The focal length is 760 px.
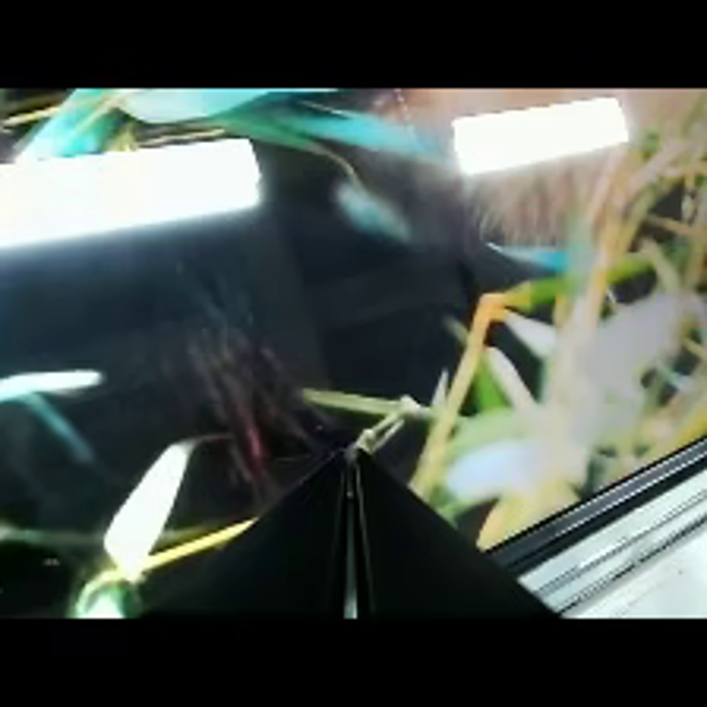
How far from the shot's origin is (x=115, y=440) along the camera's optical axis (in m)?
0.438

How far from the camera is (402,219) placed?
0.564 meters

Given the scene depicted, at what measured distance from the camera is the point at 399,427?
53.1 centimetres

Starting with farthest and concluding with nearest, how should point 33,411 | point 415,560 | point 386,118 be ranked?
1. point 386,118
2. point 33,411
3. point 415,560

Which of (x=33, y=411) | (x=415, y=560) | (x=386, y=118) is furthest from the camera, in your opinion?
(x=386, y=118)

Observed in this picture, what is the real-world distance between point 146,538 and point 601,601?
1.216 feet

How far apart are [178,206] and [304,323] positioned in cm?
11.2

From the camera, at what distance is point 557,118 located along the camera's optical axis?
662 mm

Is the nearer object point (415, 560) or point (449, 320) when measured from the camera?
point (415, 560)

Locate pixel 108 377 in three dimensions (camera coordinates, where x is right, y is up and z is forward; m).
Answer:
(-0.129, -0.007, 0.444)

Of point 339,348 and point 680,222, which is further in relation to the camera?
point 680,222

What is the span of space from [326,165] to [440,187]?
0.322ft

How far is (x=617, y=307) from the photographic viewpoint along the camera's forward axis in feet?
2.149

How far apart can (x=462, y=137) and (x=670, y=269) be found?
245mm

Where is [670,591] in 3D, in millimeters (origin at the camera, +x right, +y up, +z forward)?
(285, -190, 634)

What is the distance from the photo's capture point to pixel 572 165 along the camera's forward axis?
659mm

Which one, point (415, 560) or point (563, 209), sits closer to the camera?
point (415, 560)

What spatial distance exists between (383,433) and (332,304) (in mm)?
96

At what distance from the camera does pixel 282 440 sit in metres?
0.487

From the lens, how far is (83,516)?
0.421 meters

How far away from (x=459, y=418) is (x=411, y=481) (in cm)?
6.4

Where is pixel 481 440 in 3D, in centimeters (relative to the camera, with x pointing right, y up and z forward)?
(11.3, -5.6, 56.4)

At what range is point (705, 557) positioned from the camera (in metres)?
0.659
